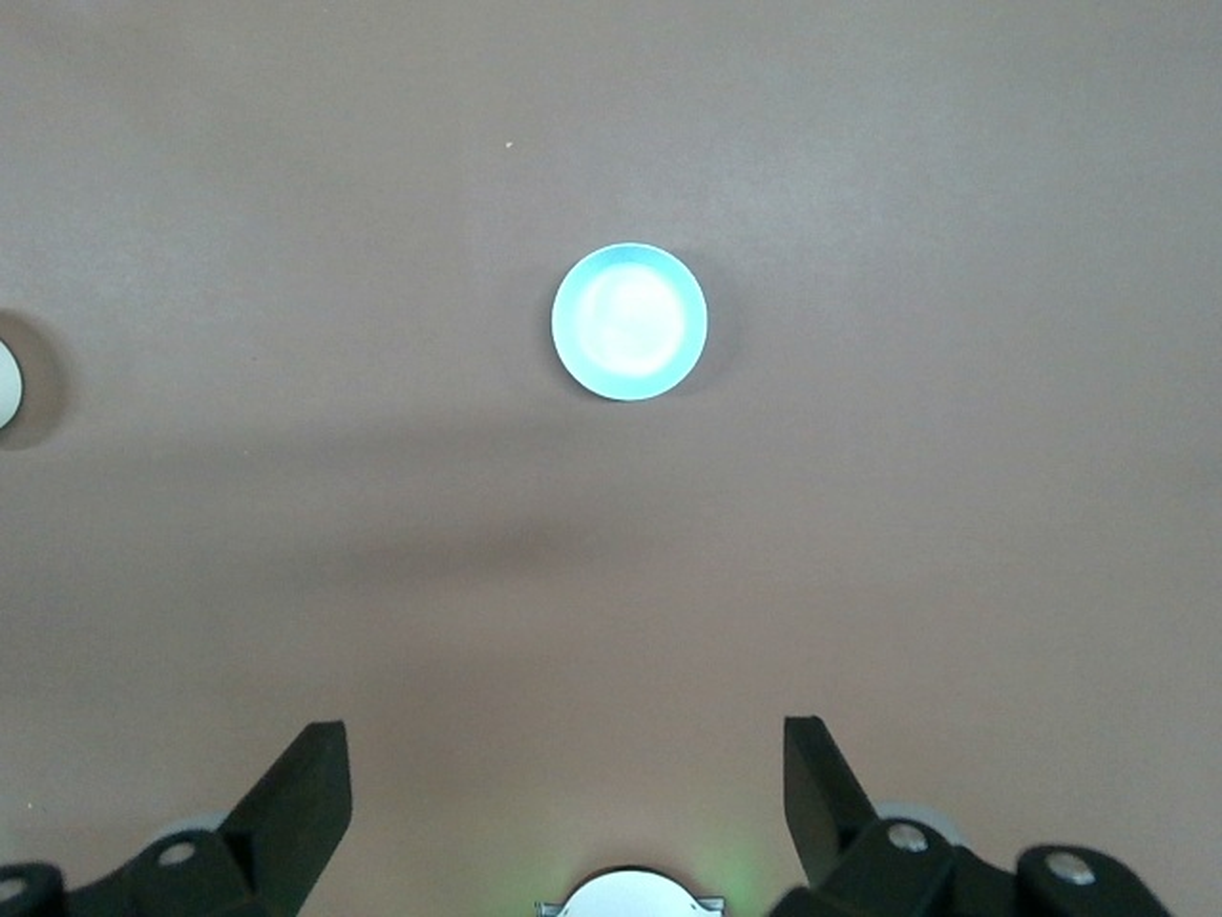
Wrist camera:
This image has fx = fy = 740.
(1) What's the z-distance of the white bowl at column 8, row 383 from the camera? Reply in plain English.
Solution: About 62.1cm from the camera.
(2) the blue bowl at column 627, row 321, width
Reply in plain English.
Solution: Somewhere near 12.6cm.
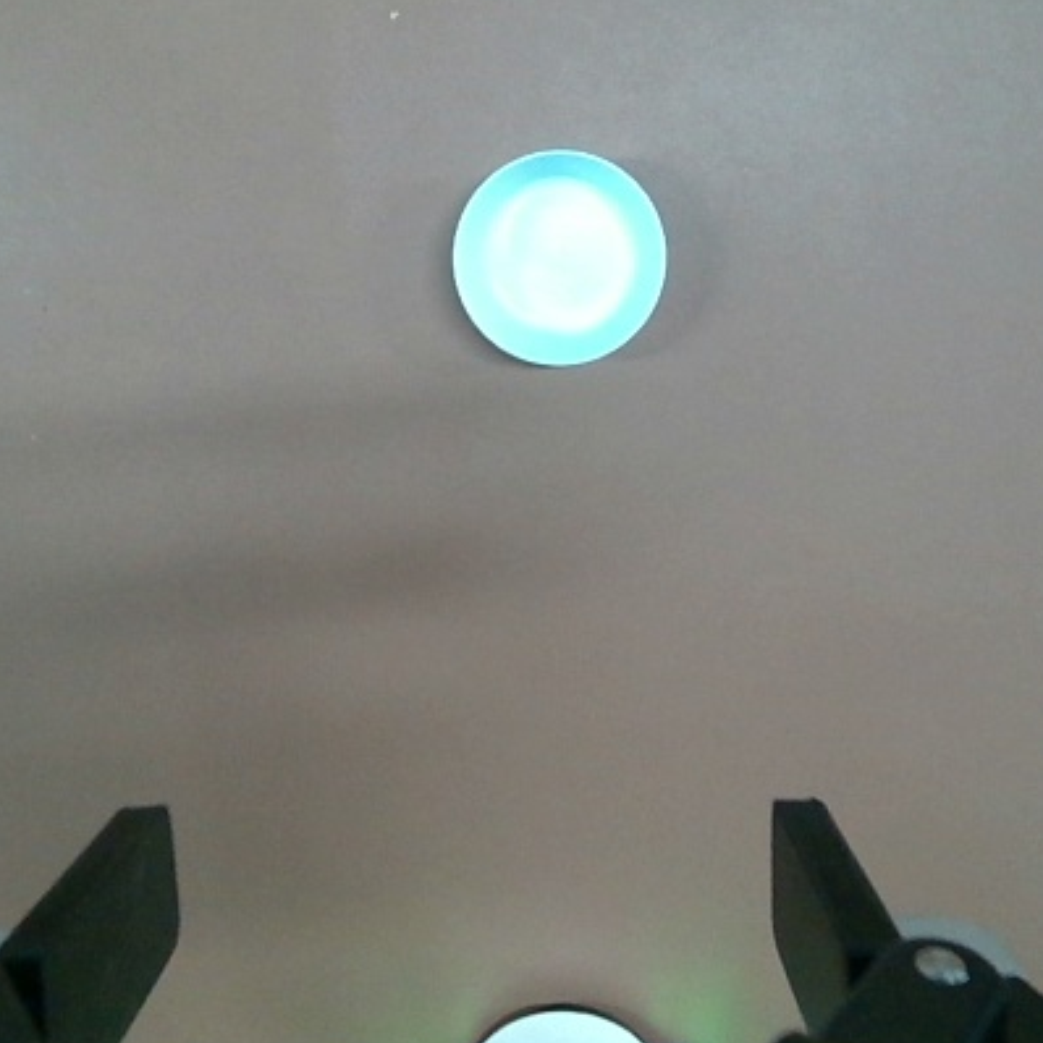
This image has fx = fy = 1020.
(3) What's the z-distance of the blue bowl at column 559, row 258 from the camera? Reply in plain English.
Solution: About 60.7cm from the camera.
